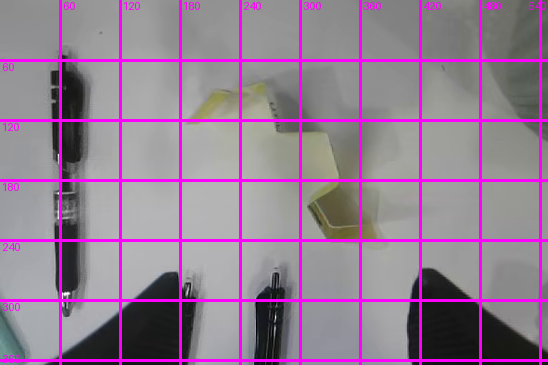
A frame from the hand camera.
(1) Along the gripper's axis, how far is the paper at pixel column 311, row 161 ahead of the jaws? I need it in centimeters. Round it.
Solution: About 13 cm along the axis.
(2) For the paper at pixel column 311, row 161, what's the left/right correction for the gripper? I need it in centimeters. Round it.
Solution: It's 1 cm to the right.
